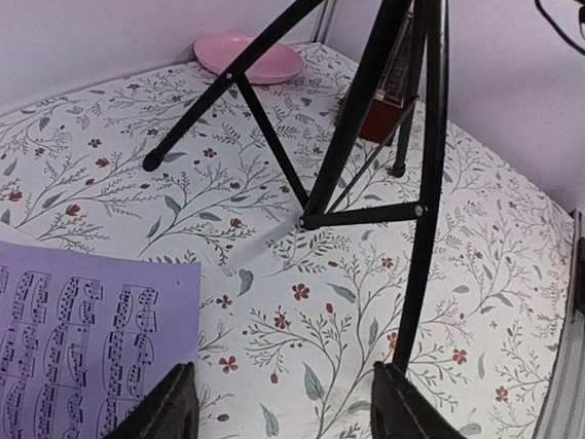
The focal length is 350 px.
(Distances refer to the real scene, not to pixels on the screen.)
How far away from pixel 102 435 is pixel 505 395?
349 mm

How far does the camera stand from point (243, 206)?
0.36 meters

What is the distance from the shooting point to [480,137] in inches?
26.38

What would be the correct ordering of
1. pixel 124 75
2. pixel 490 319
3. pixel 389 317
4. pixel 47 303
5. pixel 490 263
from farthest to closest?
1. pixel 124 75
2. pixel 490 263
3. pixel 490 319
4. pixel 389 317
5. pixel 47 303

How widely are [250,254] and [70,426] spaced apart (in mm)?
213

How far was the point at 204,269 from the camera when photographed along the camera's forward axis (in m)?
0.30

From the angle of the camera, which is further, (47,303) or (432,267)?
(432,267)

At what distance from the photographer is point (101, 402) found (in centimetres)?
19.7

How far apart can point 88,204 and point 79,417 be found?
0.20 m

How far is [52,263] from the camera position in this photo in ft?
0.84

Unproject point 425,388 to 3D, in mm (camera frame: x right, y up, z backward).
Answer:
(116, -147, -268)

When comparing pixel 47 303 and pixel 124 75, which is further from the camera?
pixel 124 75

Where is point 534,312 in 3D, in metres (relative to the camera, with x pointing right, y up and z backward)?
(0.300, -0.118, -0.356)

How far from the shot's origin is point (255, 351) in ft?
0.85

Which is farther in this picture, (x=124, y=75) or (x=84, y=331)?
(x=124, y=75)

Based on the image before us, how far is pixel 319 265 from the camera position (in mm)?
333

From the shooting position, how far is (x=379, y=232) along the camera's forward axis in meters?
0.38

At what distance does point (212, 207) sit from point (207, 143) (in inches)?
4.19

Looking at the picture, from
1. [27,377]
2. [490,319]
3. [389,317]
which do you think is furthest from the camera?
[490,319]

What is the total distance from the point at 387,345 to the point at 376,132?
0.32 metres

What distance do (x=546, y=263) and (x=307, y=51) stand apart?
0.63m

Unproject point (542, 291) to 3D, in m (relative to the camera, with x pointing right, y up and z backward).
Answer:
(0.337, -0.100, -0.385)

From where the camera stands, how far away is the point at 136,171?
353 mm
